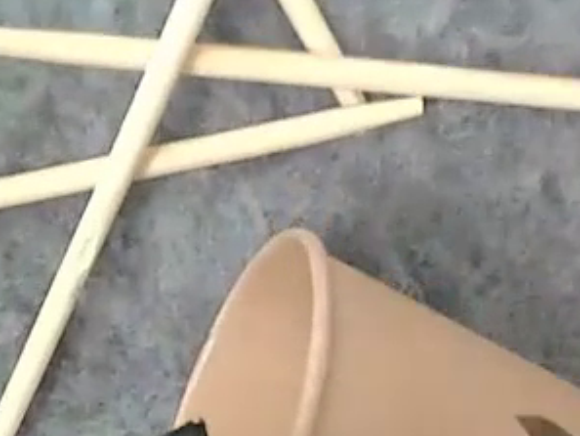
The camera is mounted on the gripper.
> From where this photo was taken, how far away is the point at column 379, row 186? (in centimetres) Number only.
18.3
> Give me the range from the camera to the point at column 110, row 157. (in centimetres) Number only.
17.5
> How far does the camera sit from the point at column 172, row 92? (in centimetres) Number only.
17.8
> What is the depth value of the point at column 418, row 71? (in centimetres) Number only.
17.7
